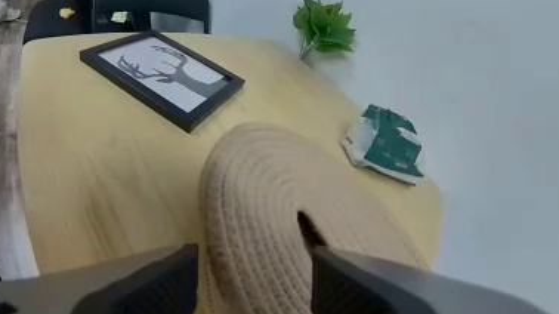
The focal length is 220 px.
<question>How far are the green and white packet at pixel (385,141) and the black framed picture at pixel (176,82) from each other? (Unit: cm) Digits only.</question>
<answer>32.8</answer>
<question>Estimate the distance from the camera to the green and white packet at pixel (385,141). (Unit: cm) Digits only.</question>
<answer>32.3</answer>
